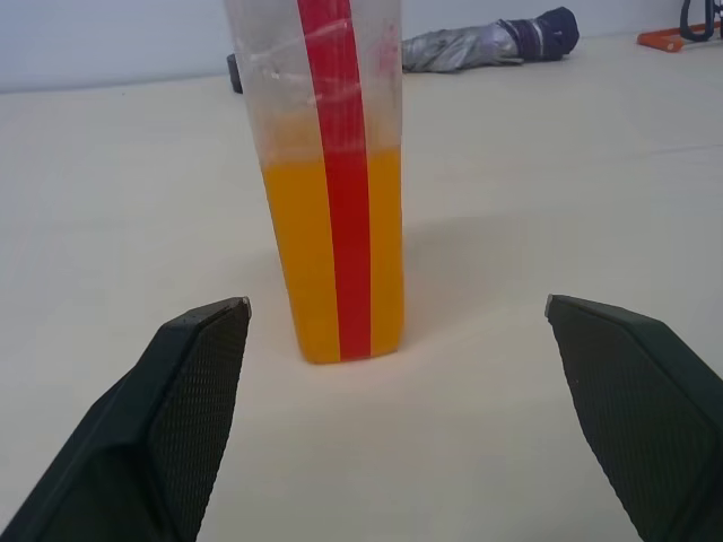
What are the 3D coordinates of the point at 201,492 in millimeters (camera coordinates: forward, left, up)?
(72, 26, -36)

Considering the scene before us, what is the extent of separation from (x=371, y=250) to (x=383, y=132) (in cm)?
3.8

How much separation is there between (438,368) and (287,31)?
0.118 meters

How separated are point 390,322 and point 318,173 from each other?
0.204ft

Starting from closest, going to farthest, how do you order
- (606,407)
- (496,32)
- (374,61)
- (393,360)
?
(606,407) < (374,61) < (393,360) < (496,32)

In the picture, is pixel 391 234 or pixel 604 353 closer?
pixel 604 353

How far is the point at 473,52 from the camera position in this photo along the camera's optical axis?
48.7cm

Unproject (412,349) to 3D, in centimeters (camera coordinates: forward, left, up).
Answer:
(16.8, -1.9, -2.8)

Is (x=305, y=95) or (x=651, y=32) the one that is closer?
(x=305, y=95)

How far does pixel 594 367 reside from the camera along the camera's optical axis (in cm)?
8.4

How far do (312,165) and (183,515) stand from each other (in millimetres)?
98

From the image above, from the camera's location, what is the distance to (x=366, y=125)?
0.430 ft

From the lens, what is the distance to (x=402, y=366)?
0.162 meters

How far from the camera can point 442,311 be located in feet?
0.605

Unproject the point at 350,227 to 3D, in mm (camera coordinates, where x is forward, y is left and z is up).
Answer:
(145, 4, 16)

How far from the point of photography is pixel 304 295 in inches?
6.12

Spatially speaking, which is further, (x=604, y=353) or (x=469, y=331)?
(x=469, y=331)

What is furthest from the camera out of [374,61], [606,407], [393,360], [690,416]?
[393,360]

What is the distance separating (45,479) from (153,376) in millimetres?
17

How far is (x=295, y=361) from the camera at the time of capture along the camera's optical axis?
0.543 feet

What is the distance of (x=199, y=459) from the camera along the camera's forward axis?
0.234 ft

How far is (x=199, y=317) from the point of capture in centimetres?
8.1

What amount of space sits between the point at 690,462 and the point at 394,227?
0.341ft
